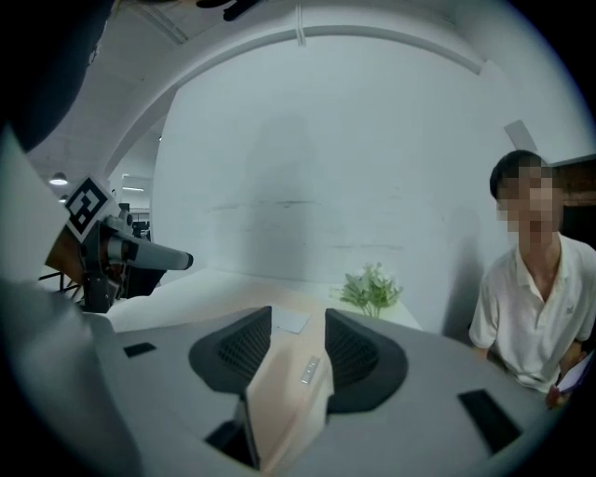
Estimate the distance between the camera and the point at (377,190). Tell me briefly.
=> Estimated at 42.8 cm.
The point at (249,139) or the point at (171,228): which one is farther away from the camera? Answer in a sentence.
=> I think the point at (171,228).
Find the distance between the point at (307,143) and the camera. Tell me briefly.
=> 45.5 cm from the camera.
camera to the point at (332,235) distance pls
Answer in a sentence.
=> I'd estimate 47.4 cm.
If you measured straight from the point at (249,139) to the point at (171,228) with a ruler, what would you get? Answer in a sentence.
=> It's about 65.1 cm.
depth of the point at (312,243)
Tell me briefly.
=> Approximately 49.1 cm.
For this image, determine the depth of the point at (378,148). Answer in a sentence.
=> It's about 40.9 cm away.
